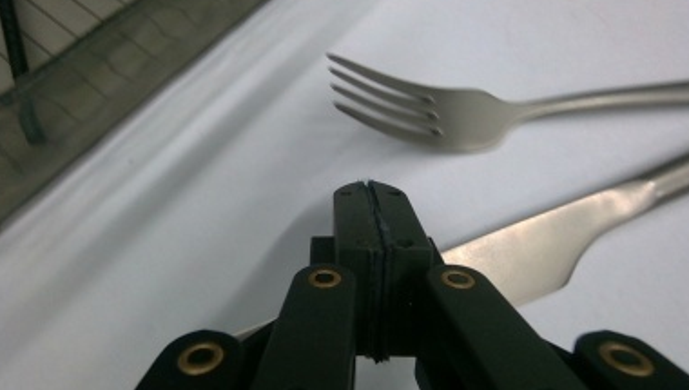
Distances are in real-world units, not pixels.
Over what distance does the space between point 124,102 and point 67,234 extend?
0.043 meters

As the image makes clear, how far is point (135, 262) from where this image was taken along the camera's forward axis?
0.361 feet

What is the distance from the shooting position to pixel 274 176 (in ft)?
0.396

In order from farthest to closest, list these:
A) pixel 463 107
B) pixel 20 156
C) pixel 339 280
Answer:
pixel 463 107 → pixel 20 156 → pixel 339 280

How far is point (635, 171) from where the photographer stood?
126mm

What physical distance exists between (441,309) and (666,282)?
92mm

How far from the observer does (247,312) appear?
10.7 cm

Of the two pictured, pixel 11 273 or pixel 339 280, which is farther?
pixel 11 273

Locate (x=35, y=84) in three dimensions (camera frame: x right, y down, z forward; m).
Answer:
(-0.075, -0.027, 0.092)

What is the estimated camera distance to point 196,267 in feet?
0.361

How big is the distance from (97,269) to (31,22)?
0.317 ft

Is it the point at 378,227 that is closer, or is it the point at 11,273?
the point at 378,227

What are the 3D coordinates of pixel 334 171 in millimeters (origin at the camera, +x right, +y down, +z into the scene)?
(-3, -7, 122)

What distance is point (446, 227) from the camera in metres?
0.117

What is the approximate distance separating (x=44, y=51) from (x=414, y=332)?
0.493ft

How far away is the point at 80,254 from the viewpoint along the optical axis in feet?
0.361

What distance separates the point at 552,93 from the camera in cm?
13.5

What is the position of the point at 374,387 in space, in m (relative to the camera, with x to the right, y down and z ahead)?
(0.007, 0.045, 0.093)

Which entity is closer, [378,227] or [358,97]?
[378,227]

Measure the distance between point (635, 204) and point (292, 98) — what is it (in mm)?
112

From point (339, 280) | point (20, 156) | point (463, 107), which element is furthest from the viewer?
point (463, 107)

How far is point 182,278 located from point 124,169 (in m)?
0.040

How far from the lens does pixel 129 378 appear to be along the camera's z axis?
0.100 meters
